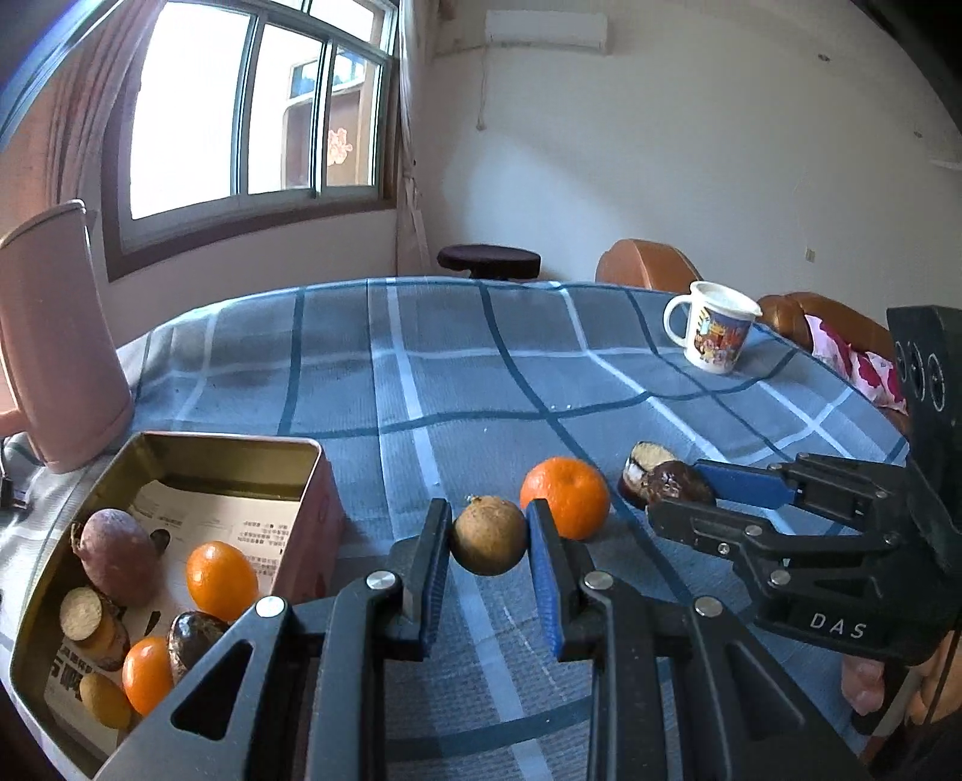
distant one of the orange at pixel 572,486, the printed mug at pixel 723,315	the printed mug
width across the small yellow-brown fruit at pixel 489,535	22 millimeters
closer to viewer the box at pixel 258,467 vs the small yellow-brown fruit at pixel 489,535	the small yellow-brown fruit
